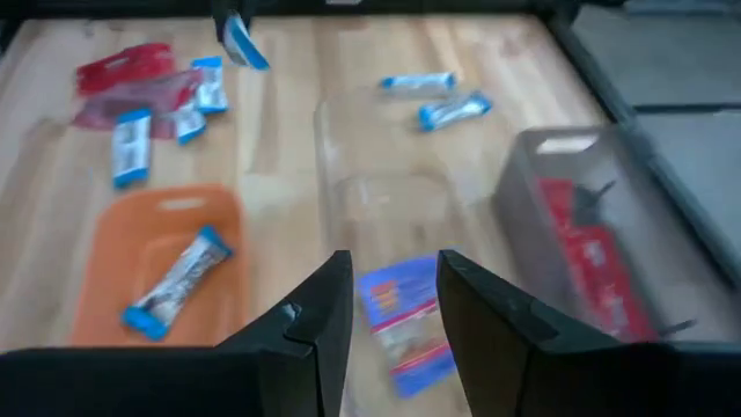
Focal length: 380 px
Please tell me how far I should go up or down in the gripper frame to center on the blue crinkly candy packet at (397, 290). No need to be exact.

down: 117 millimetres

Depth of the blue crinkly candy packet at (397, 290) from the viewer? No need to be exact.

about 310 millimetres

